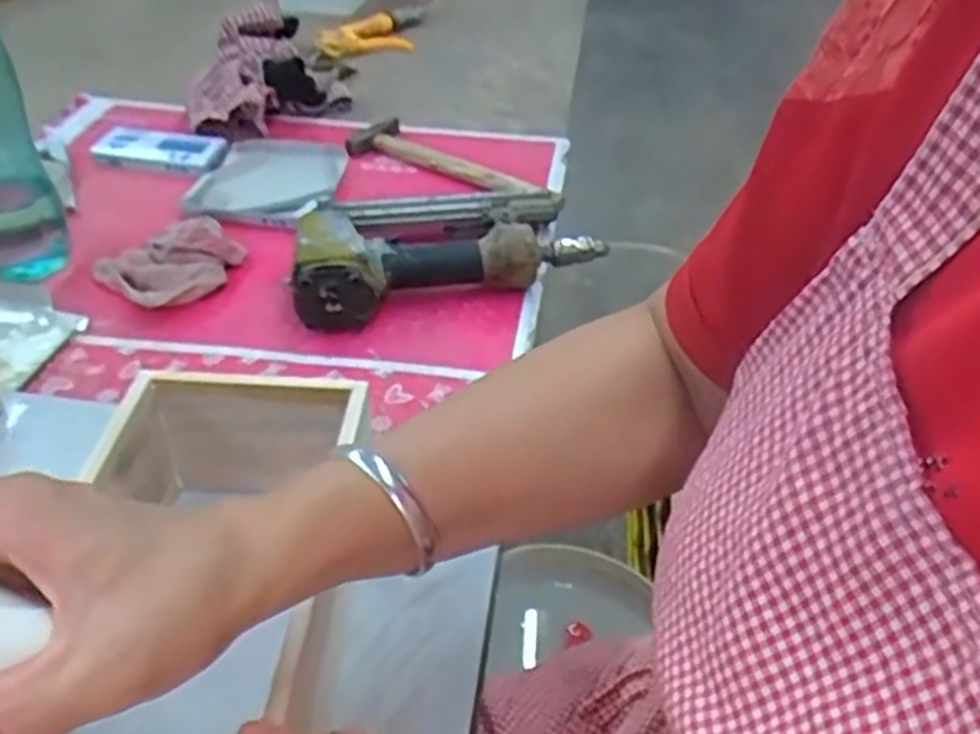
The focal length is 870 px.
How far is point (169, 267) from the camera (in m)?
0.70
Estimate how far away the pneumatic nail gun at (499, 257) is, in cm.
72.6
